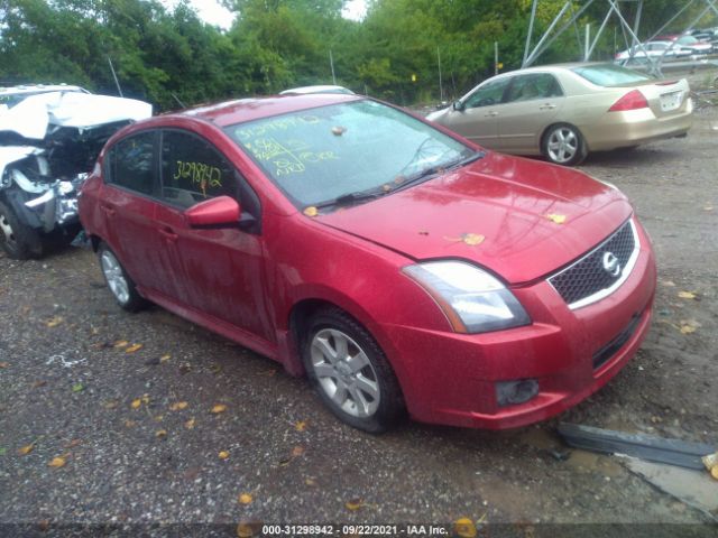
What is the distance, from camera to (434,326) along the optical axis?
250 cm

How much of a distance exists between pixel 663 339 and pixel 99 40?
15.0m

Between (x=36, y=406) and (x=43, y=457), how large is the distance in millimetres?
655

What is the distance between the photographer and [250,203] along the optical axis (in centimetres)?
322

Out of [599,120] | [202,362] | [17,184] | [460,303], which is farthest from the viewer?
[599,120]

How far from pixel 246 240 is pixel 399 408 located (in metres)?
1.21

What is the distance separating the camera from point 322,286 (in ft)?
9.29

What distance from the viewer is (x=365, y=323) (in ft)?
8.85

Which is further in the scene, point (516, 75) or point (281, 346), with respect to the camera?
point (516, 75)

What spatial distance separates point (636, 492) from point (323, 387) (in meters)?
1.56

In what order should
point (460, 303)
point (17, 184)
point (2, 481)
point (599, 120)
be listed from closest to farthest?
point (460, 303) < point (2, 481) < point (17, 184) < point (599, 120)

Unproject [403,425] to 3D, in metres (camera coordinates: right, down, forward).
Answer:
(0.23, 0.81, 3.12)

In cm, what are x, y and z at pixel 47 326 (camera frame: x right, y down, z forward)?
(-265, 49, 510)

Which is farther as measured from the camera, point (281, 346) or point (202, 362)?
point (202, 362)

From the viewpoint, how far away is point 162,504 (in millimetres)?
2818

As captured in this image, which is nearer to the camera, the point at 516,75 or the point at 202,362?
the point at 202,362

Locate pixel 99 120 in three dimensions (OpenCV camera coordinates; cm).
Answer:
(-302, -173, 697)

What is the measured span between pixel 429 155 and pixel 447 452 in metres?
1.85

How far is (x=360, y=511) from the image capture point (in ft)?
8.63

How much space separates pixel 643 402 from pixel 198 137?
290cm

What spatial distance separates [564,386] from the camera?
2.58 m

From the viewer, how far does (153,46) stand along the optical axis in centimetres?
1673

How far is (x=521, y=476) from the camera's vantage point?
8.83 feet
